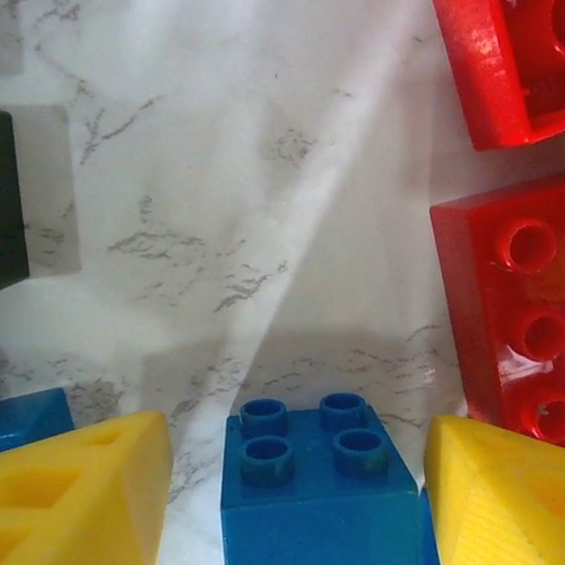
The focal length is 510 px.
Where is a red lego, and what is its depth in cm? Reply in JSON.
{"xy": [544, 268], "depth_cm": 8.7}
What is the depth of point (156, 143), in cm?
9.7
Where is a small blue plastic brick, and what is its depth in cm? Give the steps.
Pixel: (319, 505)
Edge pixels: (221, 495), (417, 495)
Apparent size = 417 − 221 = 196 px
Physical size ≈ 3.1 cm
Distance from the camera = focal length × physical size / apparent size = 510 × 3.1 / 196 = 8.1 cm
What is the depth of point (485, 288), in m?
0.089
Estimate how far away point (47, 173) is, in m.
0.096
